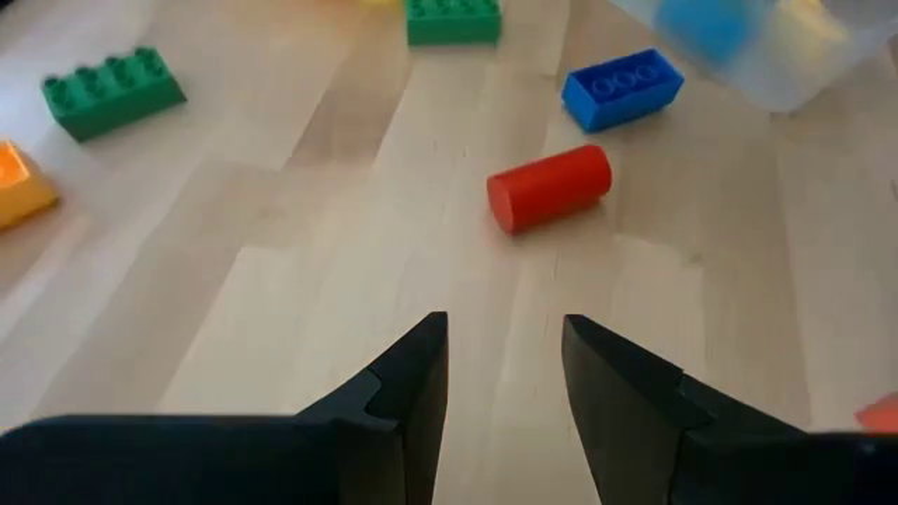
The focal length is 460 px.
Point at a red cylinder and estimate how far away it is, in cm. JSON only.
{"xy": [552, 188], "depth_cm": 22.5}
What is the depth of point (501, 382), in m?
0.204
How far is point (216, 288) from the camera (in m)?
0.220
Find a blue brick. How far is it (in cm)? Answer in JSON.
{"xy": [622, 89], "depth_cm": 26.9}
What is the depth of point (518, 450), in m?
0.190
